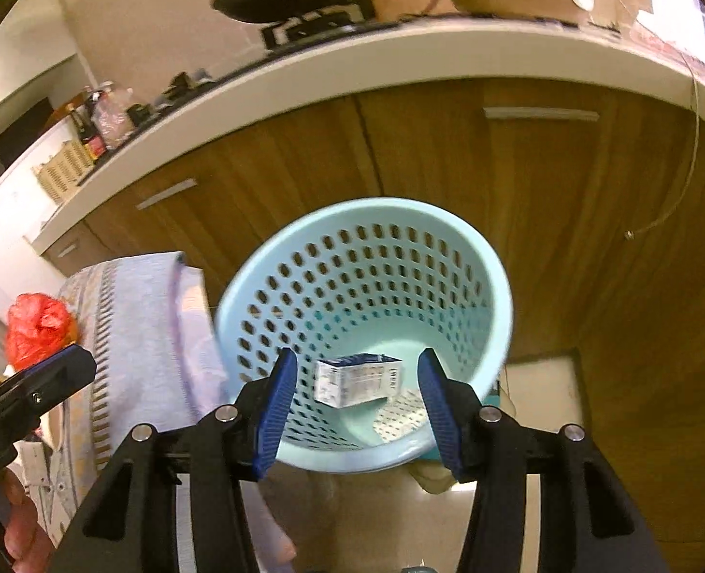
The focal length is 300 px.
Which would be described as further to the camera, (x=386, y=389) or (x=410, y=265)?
(x=386, y=389)

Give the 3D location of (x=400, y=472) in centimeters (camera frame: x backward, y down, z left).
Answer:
(-69.4, 50.8, -12.9)

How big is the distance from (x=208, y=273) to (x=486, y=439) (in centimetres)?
55.6

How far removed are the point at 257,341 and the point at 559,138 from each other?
41.3 cm

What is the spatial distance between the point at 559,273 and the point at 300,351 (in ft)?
1.44

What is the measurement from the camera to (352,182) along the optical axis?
0.34 meters

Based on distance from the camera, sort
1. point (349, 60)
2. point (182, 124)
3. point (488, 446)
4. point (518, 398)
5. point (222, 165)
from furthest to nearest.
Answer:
1. point (518, 398)
2. point (222, 165)
3. point (182, 124)
4. point (349, 60)
5. point (488, 446)

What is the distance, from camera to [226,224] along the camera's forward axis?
41.6 centimetres

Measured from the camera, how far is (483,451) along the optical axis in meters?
0.07

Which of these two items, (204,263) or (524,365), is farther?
(524,365)

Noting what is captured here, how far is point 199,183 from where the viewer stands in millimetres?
354

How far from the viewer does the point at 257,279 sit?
318 millimetres

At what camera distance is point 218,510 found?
44 mm

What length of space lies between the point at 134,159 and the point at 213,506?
0.43m

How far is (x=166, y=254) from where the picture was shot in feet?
1.00

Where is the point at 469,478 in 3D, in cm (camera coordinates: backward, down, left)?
(-6.3, 5.1, -3.1)

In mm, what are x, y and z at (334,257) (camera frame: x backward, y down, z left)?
(-368, -36, 22)

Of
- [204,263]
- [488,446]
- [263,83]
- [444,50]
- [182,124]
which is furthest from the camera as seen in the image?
[204,263]

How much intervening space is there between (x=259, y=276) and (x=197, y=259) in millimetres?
254

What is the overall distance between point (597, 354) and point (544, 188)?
0.48 meters

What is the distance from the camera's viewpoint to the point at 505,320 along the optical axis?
0.624 ft

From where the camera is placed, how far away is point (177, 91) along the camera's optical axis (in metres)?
0.49

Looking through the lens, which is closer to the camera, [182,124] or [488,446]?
[488,446]
